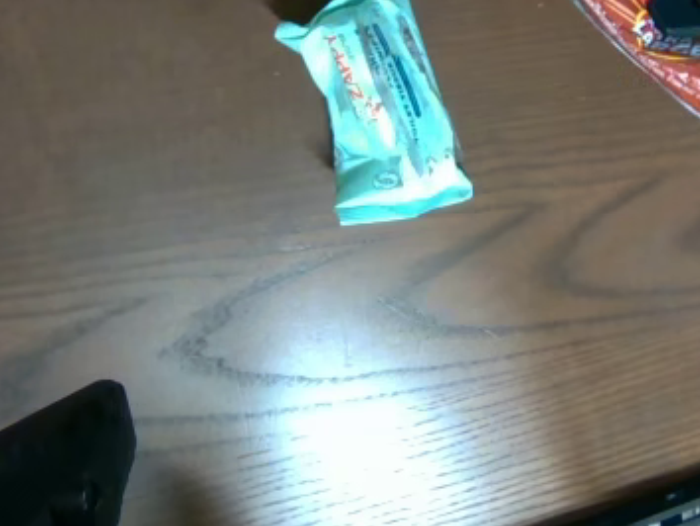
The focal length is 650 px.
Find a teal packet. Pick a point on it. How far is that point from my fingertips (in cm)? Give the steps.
Where the fingertips would meet: pixel (426, 419), depth ≈ 9.5 cm
Teal packet: pixel (358, 44), depth ≈ 30.0 cm
Forward = object depth − fingertip depth = 30.0 − 9.5 = 20.5 cm
Right of the fingertips ≈ -3.4 cm
Down from the fingertips ≈ -10.2 cm
Straight-line distance = √(forward² + right² + down²) = √(20.5² + (-3.4)² + (-10.2)²) = 23.1 cm
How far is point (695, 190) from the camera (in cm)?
40.6
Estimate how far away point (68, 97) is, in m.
0.308
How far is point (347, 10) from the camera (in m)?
0.305
